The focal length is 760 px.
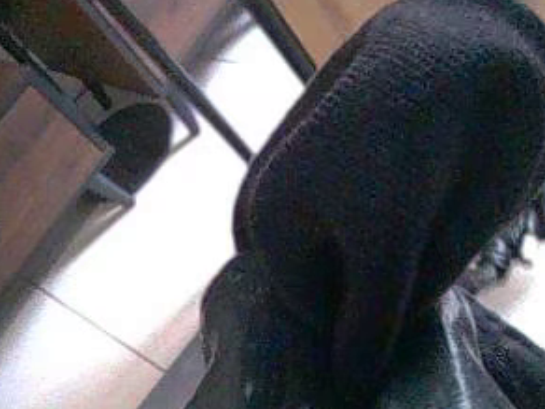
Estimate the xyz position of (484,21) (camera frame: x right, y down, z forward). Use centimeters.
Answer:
(1.7, -1.5, 6.2)

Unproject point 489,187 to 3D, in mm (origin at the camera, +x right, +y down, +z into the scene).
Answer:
(18, -1, 62)

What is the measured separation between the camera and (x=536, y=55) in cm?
6.1

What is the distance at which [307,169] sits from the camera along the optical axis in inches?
2.45

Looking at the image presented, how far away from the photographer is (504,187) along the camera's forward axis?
0.06 meters

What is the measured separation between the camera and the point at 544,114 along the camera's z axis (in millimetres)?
61

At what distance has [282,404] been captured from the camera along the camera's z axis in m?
0.06

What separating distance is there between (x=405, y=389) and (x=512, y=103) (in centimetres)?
2.5

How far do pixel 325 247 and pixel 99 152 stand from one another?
1.12 m

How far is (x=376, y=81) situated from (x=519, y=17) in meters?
0.01

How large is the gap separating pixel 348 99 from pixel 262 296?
2.2 centimetres

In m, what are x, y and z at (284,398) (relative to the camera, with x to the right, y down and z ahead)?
(0.001, 0.016, 0.063)

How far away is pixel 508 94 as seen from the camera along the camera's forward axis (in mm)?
59

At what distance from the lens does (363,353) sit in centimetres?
6.7

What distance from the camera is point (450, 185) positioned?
0.202 feet

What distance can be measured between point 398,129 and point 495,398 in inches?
0.99

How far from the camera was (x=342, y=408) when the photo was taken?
0.223 ft

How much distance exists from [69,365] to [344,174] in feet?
3.67
